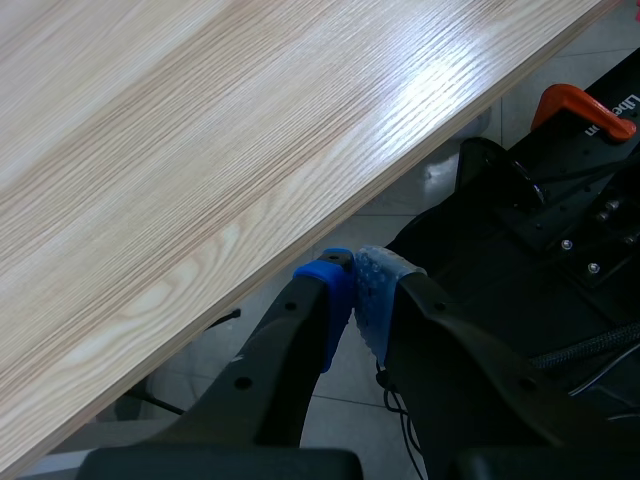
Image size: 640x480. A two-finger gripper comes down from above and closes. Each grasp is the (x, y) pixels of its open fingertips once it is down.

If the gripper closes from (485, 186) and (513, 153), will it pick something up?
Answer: Yes

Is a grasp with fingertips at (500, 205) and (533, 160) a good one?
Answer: Yes

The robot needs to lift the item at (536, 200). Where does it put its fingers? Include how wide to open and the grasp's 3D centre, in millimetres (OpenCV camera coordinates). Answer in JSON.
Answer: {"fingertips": [[496, 138], [504, 204]], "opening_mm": 83, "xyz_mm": [193, -85, 426]}

